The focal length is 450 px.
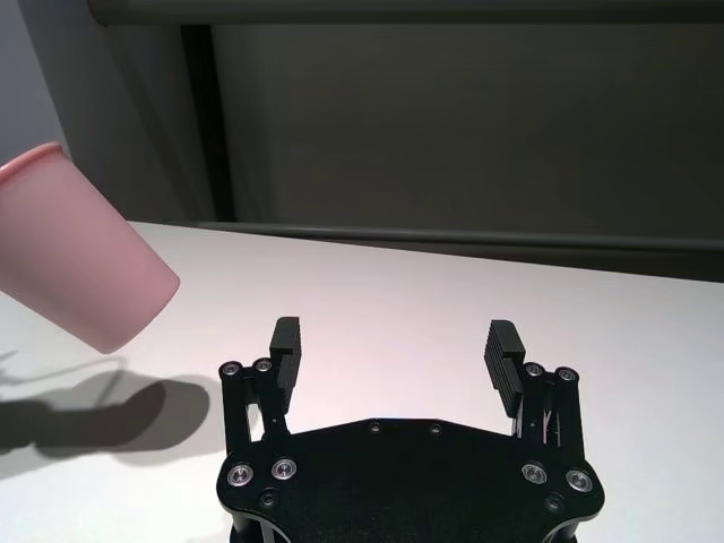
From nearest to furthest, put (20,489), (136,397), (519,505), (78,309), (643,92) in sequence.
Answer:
(519,505), (78,309), (20,489), (136,397), (643,92)

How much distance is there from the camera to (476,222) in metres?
0.957

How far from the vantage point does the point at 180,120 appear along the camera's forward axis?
2.809 ft

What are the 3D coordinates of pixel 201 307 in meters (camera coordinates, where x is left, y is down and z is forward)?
(0.139, 0.026, 0.380)

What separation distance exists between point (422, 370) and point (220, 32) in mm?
803

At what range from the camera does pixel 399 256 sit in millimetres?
453

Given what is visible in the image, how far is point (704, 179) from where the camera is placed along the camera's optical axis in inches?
33.70

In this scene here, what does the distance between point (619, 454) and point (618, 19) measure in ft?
1.875

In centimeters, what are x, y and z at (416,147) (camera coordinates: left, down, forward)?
(-10.4, -25.6, 88.4)

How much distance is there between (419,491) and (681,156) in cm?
98.6

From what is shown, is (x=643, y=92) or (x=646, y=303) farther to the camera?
(x=643, y=92)

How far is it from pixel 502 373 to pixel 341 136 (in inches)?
31.73

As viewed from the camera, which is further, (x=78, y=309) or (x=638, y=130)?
(x=638, y=130)

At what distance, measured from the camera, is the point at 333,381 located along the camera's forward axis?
0.995 ft

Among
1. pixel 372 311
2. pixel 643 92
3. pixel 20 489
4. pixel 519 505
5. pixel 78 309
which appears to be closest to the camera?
pixel 519 505

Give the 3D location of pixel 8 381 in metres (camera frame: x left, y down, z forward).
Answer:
(0.246, 0.073, 0.304)

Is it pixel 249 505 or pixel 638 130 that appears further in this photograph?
pixel 638 130

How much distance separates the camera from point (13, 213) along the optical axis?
17.7cm

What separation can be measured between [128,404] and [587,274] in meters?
0.396

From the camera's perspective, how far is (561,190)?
0.900m

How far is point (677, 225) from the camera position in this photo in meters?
0.909

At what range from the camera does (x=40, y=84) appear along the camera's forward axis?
0.537m

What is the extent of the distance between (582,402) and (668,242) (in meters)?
0.600
